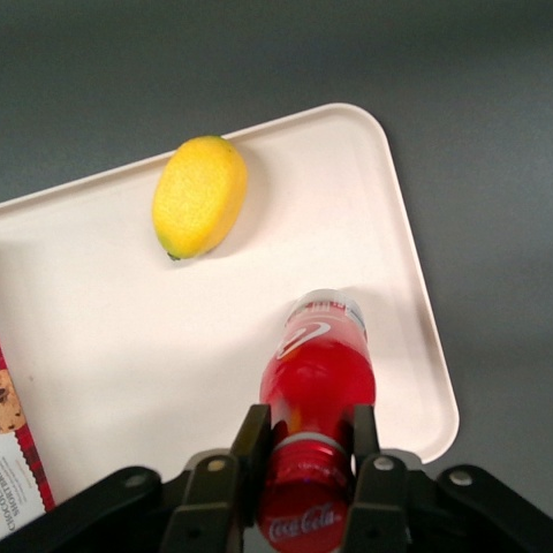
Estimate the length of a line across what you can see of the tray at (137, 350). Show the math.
Physical span ≈ 30.6 cm
Edges: (19, 391), (420, 269)
Span in pixels = sqrt((420 - 19)^2 + (391 - 269)^2) = 419 px
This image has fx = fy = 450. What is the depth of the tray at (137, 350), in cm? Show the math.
Depth = focal length * physical span / span in pixels = 450 * 30.6 / 419 = 32.9 cm
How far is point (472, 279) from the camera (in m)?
0.314
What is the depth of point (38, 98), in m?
0.317
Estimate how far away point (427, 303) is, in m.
0.312
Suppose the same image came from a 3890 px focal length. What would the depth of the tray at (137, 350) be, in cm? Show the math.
Depth = focal length * physical span / span in pixels = 3890 * 30.6 / 419 = 284.1 cm
